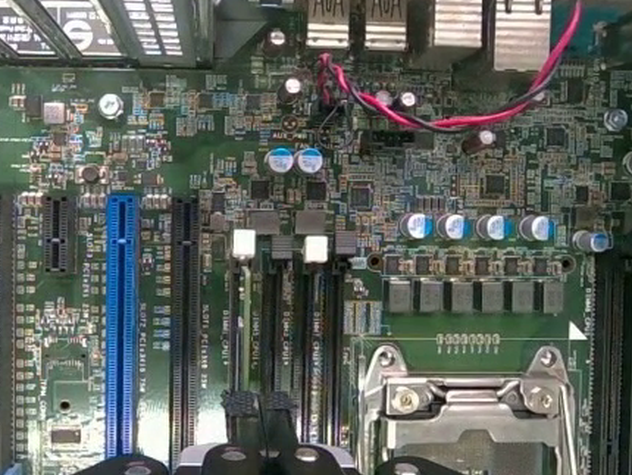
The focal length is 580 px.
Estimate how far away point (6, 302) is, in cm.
18.8
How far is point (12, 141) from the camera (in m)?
0.189
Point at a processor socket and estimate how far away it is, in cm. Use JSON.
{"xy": [472, 413], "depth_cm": 18.9}
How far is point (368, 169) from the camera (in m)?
0.193
